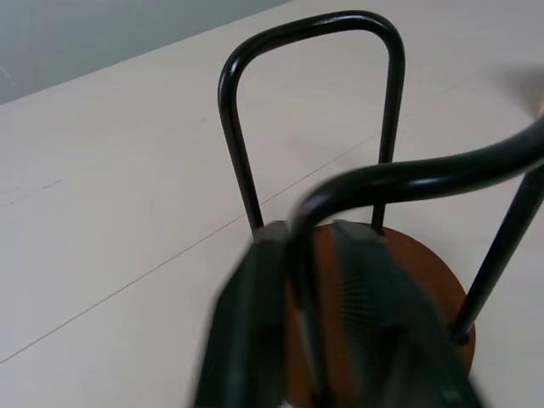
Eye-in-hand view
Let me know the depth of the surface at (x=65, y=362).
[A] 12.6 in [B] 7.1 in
B
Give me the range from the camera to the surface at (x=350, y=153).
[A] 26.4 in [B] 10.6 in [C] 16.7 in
B
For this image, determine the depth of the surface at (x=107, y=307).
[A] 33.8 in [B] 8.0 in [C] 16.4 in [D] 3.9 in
B
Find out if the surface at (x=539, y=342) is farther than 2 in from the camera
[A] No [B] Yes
B
